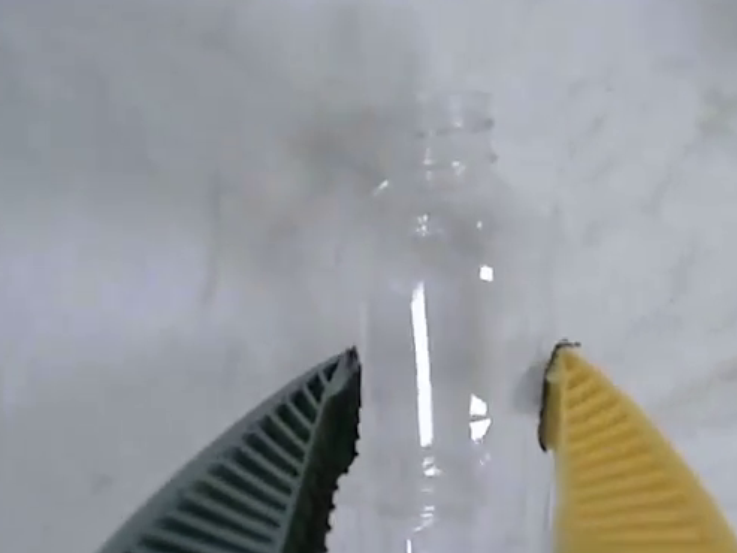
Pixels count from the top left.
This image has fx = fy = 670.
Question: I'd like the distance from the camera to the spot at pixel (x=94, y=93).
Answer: 14.3 centimeters

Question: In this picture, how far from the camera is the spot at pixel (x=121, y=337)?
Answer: 16.0 centimeters

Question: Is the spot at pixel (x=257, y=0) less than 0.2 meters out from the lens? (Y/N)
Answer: Y

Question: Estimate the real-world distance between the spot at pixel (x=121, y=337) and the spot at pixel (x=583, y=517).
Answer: 11.2 centimeters

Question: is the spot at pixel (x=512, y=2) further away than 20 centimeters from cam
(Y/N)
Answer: N

